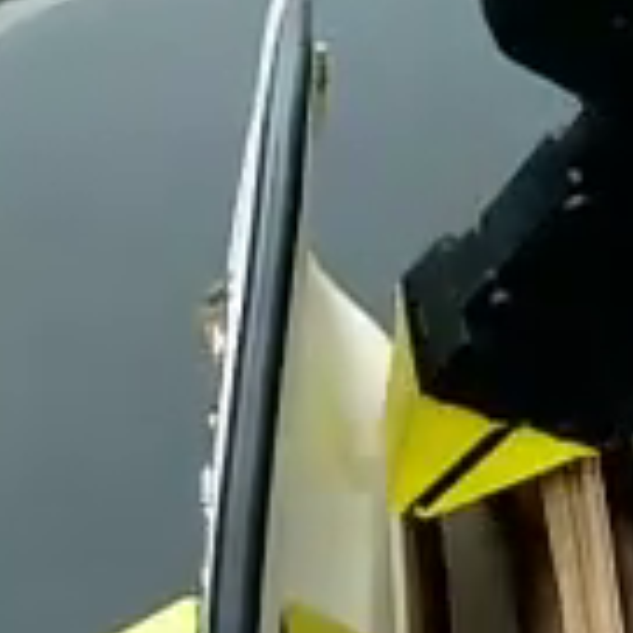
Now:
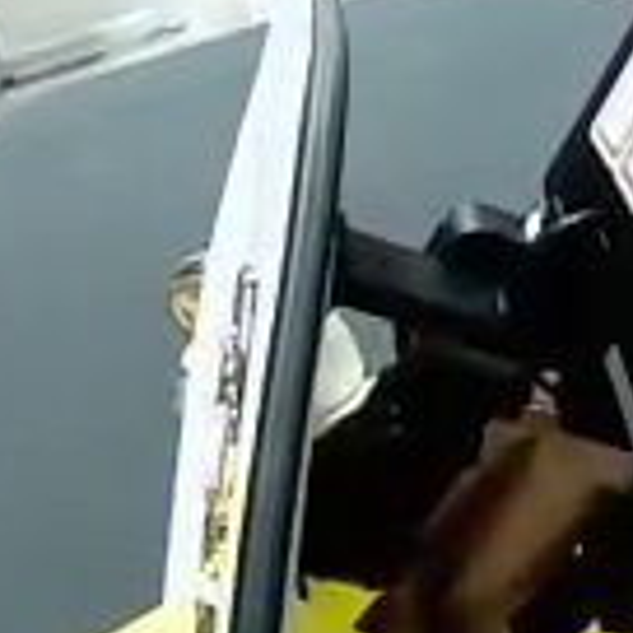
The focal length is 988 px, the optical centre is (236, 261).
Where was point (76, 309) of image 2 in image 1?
[82, 238]
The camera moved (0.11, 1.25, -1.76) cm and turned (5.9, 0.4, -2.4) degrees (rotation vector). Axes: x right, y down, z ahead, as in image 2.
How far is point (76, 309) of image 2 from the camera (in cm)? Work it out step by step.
In image 1: (82, 238)
Lens distortion: small
Corrected for the turn = (82, 238) rotated by (-5.9, -0.4, 2.4) degrees = (73, 333)
Shift in y = 333 − 309 = 24 px
Pixels from centre = 333 − 261 = 72 px
Depth = (focal length × move down − pixels from centre × move ahead) / shift = (988 × 1.25 − 72 × (-1.76)) / 24 = (1235 − (-126.72)) / 24 = 1361.72 / 24 = 56.7 cm
